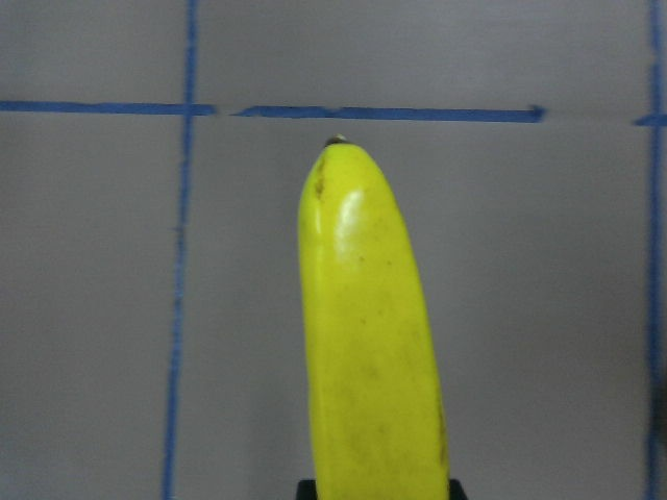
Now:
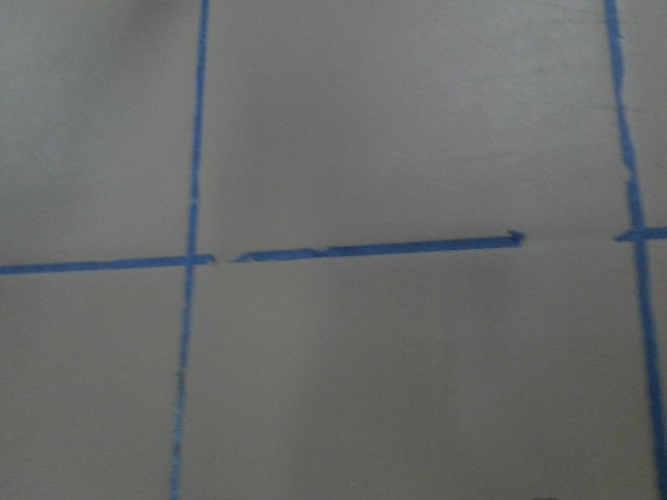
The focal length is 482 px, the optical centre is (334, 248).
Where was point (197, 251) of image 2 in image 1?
[196, 101]
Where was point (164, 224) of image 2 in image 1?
[159, 67]
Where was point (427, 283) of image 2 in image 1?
[442, 153]
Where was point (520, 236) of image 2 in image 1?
[541, 112]
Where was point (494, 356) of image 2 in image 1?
[500, 228]
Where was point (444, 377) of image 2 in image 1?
[448, 245]
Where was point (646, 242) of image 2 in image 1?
[662, 128]
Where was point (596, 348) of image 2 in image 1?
[597, 226]
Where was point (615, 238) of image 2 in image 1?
[633, 121]
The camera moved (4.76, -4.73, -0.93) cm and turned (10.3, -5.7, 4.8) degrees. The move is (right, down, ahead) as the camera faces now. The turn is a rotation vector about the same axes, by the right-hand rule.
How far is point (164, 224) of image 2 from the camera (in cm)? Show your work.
Match in image 1: (159, 67)
Lens distortion: small
Without the rotation = (159, 67) rotated by (-10.3, 5.7, -4.8) degrees = (208, 176)
Disparity in y = 176 − 224 = -48 px
Pixels from centre = 176 − 248 = -72 px
Depth = (focal length × move down − pixels from centre × move ahead) ÷ disparity = (482 × (-4.73) − (-72) × (-0.93)) ÷ (-48) = (-2279.86 − 66.96) ÷ (-48) = -2346.82 ÷ (-48) = 48.9 cm
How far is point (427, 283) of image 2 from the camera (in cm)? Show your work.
Match in image 1: (442, 153)
Lens distortion: small
Without the rotation = (442, 153) rotated by (-10.3, 5.7, -4.8) degrees = (486, 229)
Disparity in x = 486 − 427 = 59 px
Pixels from centre = 486 − 334 = 152 px
Depth = (focal length × move right − pixels from centre × move ahead) ÷ disparity = (482 × 4.76 − 152 × (-0.93)) ÷ 59 = (2294.32 − (-141.36)) ÷ 59 = 2435.68 ÷ 59 = 41.3 cm
